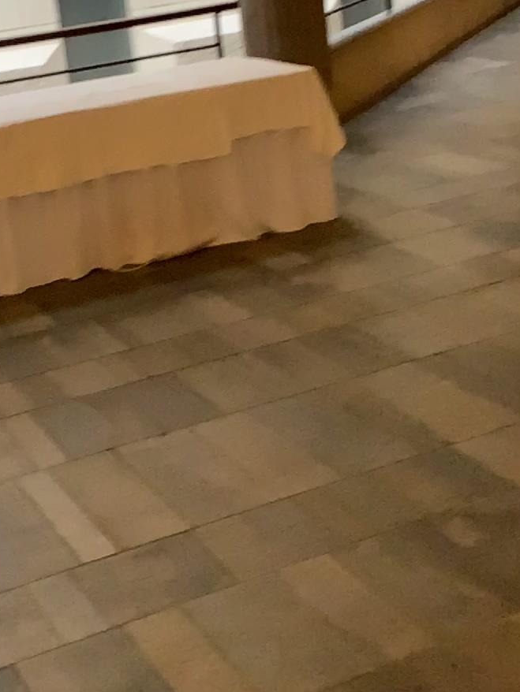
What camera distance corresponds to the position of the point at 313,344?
444 cm

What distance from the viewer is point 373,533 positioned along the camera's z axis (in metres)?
3.16

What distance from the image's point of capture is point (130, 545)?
10.6 ft

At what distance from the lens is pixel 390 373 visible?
4.12 meters

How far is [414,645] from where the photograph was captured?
272 centimetres

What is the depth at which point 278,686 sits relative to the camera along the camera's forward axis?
263 centimetres

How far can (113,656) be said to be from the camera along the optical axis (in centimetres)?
277

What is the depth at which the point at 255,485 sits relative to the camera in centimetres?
347
